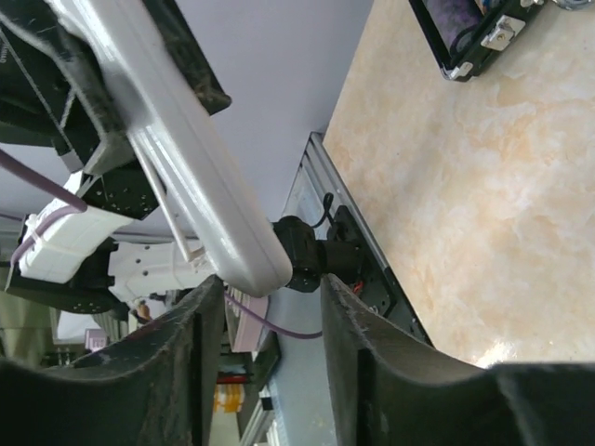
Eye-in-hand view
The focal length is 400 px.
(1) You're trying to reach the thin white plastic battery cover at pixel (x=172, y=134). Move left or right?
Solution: left
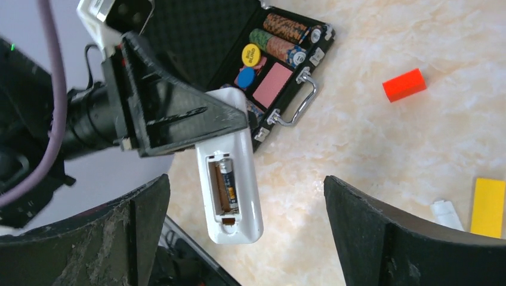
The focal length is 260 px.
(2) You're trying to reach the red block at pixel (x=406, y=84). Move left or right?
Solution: right
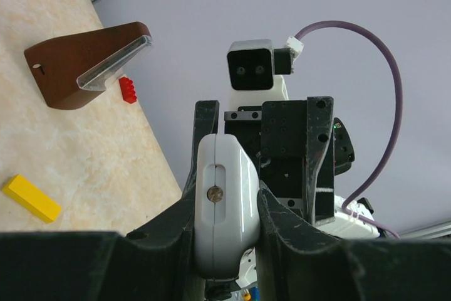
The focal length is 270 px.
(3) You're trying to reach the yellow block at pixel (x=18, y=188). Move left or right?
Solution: left
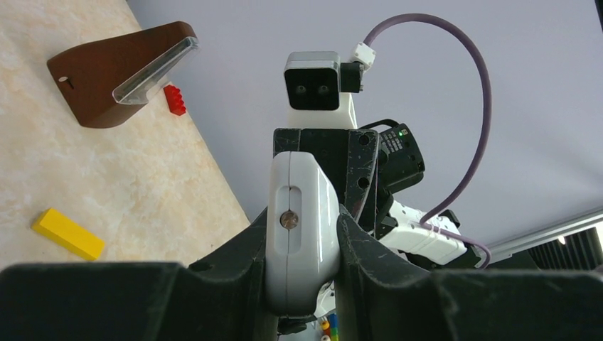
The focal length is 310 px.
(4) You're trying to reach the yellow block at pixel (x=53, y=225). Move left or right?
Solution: left
